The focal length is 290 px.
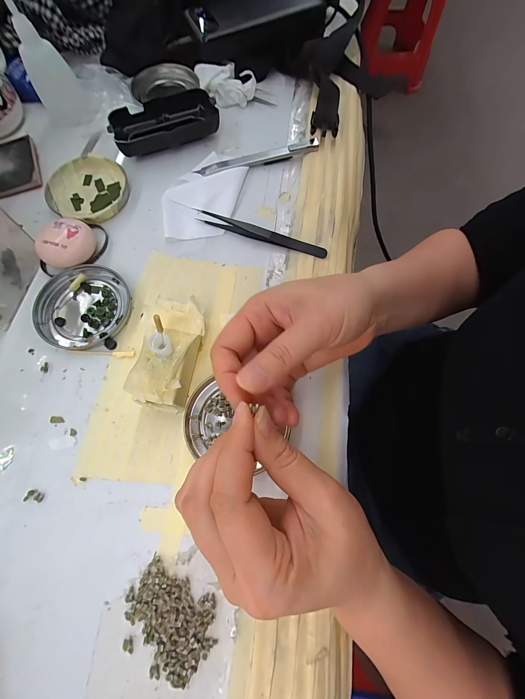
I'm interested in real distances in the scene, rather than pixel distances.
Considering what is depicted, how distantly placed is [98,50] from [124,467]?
485mm

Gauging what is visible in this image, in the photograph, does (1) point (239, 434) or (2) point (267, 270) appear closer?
(1) point (239, 434)

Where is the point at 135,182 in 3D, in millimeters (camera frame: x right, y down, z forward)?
(-132, -174, 299)

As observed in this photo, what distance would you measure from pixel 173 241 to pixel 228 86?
0.204 metres

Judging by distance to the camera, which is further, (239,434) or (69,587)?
(69,587)

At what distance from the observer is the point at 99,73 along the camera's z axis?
33.6 centimetres

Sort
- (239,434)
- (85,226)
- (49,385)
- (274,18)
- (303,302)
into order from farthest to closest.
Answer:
(274,18) > (85,226) > (49,385) > (303,302) > (239,434)

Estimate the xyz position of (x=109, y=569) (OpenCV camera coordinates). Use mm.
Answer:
(-106, 152, 200)

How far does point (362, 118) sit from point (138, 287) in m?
0.328

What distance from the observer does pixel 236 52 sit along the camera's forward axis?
13.14 inches

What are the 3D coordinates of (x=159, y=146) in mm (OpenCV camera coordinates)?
(-107, -211, 300)

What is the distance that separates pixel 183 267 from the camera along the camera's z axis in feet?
0.893

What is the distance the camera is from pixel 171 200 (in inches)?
11.44

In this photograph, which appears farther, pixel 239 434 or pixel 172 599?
pixel 172 599

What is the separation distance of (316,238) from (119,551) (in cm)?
30.1

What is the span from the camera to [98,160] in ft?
0.983

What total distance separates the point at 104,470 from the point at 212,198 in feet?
0.867

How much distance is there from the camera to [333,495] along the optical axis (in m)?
0.142

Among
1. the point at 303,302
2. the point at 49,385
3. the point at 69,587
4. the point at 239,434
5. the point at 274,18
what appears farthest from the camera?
the point at 274,18

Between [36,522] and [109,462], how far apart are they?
61 mm

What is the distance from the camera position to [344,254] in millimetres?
277

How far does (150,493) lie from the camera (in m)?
0.214

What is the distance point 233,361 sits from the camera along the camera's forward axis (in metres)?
0.171
